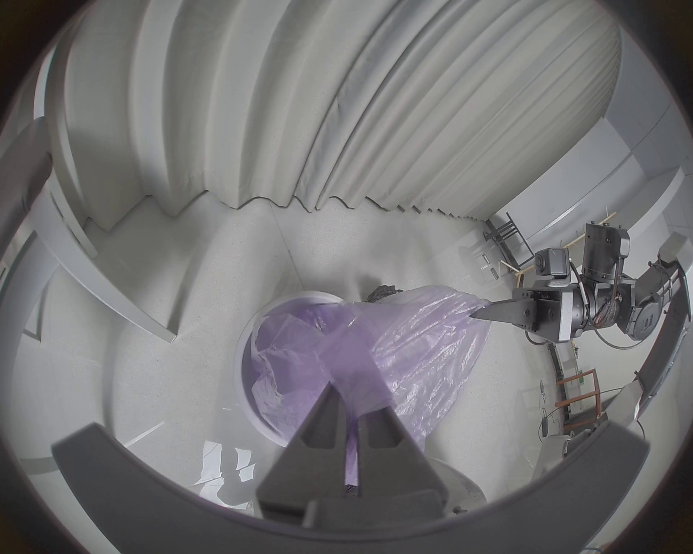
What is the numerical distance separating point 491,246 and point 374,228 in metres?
2.108

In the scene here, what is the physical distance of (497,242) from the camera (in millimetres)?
2327

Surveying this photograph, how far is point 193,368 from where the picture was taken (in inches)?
12.60

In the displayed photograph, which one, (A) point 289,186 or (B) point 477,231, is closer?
(A) point 289,186

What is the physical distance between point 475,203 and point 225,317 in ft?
7.056

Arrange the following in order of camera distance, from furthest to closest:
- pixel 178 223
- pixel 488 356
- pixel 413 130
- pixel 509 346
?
pixel 509 346 → pixel 488 356 → pixel 413 130 → pixel 178 223

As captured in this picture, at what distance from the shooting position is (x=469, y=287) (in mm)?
1141

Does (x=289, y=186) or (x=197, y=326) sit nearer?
(x=197, y=326)

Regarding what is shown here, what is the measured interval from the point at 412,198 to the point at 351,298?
77.0 cm

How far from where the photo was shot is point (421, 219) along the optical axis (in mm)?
1208

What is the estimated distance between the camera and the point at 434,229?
124.2 cm

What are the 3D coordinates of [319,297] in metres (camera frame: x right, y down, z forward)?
(-0.040, 0.027, 0.272)

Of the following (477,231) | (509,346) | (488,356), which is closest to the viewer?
(488,356)

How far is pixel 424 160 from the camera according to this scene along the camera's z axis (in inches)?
28.51

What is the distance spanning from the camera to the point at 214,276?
1.433 ft

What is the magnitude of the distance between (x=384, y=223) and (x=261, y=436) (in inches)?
38.73

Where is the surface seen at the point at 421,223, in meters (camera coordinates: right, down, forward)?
(0.496, -0.375, 1.176)

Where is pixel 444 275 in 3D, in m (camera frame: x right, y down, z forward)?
(0.564, -0.023, 1.012)

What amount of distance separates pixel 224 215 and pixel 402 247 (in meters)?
0.786

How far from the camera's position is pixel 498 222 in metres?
2.334

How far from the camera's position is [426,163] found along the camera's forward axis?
0.736m

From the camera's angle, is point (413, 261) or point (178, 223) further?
point (413, 261)

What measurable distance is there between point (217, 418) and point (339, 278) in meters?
0.529
